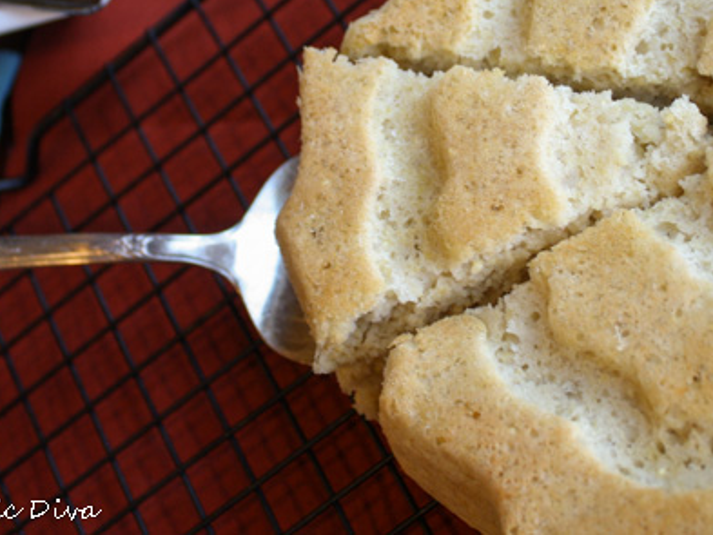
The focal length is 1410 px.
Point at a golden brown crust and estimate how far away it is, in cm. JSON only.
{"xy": [454, 187], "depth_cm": 34.2}
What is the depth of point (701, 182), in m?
0.33
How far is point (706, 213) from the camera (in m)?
0.33
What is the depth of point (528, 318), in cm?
33.8
